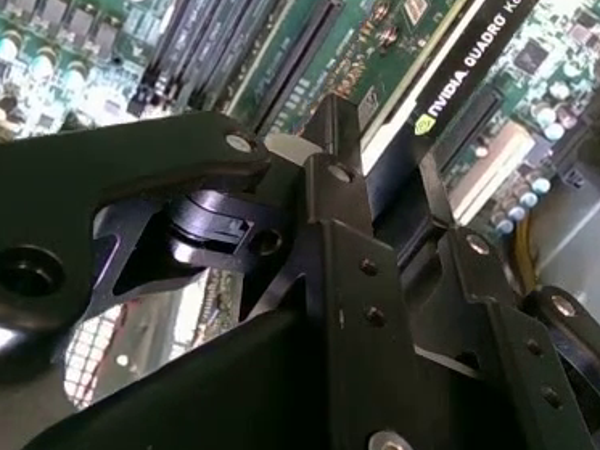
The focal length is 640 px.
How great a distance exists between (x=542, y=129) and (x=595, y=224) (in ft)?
0.156

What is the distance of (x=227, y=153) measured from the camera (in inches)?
4.29

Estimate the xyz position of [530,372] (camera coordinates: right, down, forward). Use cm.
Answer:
(3.1, 2.0, 8.6)

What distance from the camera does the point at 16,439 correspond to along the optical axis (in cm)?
6.4

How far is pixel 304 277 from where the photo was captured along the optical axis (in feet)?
0.308

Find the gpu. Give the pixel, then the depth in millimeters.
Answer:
(468, 7), 121 millimeters

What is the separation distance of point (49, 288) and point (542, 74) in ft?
0.802

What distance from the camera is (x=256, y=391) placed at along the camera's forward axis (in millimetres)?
74

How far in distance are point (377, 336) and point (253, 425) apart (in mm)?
19

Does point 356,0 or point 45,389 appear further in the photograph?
point 356,0

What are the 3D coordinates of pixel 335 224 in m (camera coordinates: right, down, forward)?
(0.005, 0.000, 0.096)

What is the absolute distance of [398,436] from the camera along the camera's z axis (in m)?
0.067

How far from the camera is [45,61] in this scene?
25.3cm

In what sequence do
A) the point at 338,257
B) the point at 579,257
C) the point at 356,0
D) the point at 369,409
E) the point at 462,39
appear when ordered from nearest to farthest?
the point at 369,409 < the point at 338,257 < the point at 462,39 < the point at 356,0 < the point at 579,257

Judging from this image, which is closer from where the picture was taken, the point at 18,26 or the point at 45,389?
the point at 45,389

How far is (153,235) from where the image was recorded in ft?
0.344

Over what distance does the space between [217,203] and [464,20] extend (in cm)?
6.1

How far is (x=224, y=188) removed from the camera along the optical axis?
10.7cm
